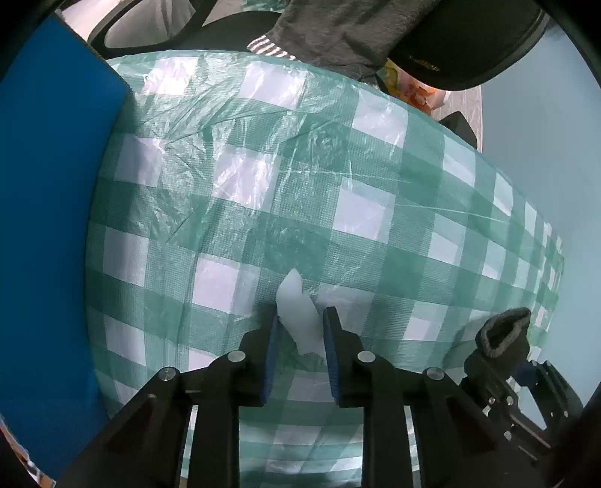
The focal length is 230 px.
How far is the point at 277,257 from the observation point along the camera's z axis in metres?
0.123

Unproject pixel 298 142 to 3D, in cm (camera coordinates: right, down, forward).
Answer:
(-0.1, -6.0, 11.6)

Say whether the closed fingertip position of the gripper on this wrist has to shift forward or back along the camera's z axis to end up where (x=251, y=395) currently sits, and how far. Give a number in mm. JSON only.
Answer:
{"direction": "back", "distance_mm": 66}

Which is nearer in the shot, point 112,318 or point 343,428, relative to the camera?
point 112,318

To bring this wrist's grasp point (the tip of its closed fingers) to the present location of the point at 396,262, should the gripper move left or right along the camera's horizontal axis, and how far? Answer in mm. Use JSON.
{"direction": "right", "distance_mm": 60}

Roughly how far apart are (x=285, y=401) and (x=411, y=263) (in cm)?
12.8

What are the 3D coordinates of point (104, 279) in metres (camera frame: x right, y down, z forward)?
(-0.126, 0.017, 0.109)

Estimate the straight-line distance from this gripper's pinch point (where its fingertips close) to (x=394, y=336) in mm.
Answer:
71

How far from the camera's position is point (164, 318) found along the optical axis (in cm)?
11.9

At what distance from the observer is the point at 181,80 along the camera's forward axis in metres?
0.099

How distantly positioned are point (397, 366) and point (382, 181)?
132mm

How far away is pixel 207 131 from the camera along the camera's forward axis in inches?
4.24

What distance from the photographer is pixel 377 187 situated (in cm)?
12.5

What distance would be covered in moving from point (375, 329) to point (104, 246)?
0.184 meters

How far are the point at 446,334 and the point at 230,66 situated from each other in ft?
0.808

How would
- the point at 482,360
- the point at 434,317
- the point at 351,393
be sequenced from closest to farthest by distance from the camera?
the point at 351,393
the point at 482,360
the point at 434,317

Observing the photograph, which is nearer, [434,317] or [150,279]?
[150,279]

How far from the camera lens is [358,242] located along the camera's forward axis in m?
0.128

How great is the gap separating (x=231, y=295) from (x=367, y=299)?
0.080m

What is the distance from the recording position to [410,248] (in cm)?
13.4

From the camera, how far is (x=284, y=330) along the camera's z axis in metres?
0.130

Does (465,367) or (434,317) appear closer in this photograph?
(465,367)

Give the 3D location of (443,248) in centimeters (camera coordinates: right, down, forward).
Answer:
(10.0, -0.3, 13.8)

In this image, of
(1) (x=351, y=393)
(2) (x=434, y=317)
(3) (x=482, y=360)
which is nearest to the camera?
(1) (x=351, y=393)

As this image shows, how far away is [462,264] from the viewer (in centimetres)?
14.3

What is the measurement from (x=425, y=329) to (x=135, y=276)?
0.654 ft

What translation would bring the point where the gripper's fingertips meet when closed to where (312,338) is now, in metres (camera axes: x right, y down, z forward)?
(0.008, 0.017, 0.002)
